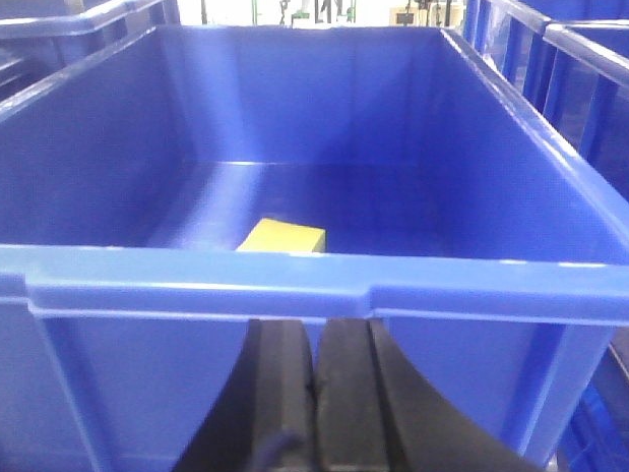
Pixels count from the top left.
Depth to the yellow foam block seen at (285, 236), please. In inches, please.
approx. 15.7 in
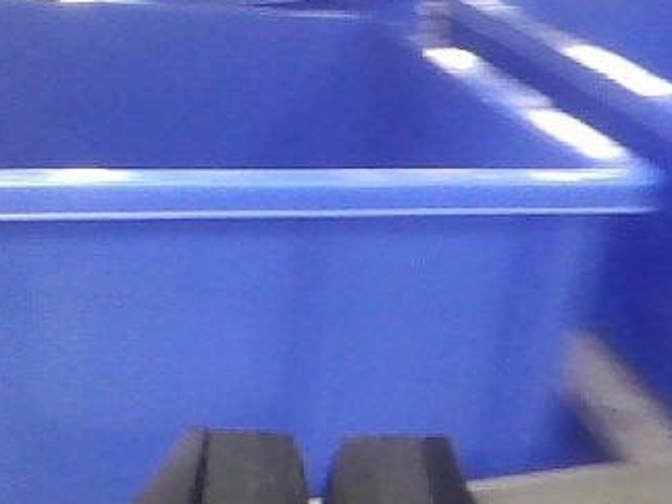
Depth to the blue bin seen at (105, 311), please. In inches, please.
approx. 15.0 in
